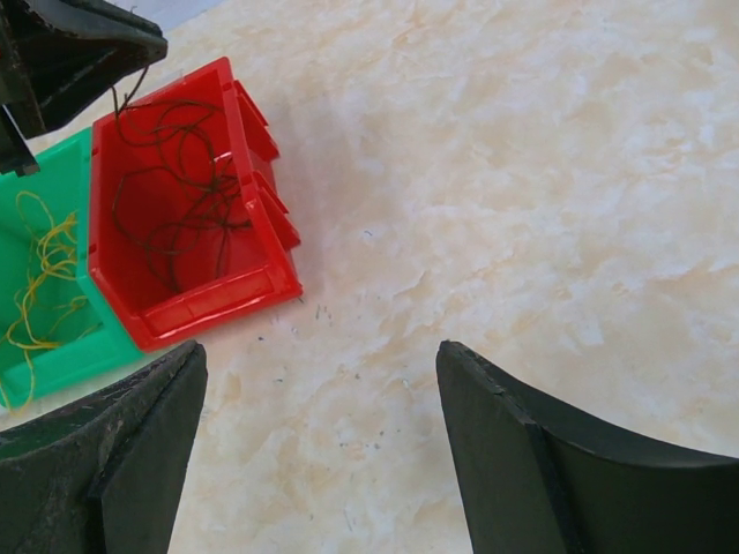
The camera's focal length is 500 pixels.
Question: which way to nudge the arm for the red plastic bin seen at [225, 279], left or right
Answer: Hmm, left.

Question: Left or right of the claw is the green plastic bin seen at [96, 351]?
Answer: The green plastic bin seen at [96, 351]? left.

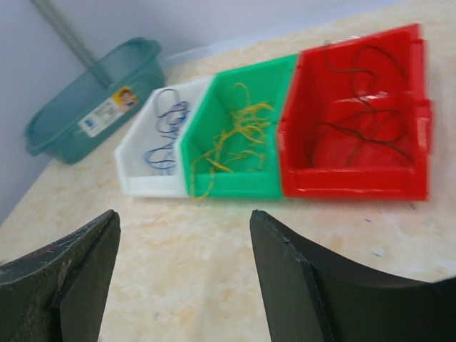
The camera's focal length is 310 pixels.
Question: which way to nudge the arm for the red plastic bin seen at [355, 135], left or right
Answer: Hmm, right.

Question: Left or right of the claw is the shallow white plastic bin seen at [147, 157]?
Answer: The shallow white plastic bin seen at [147, 157]? left.

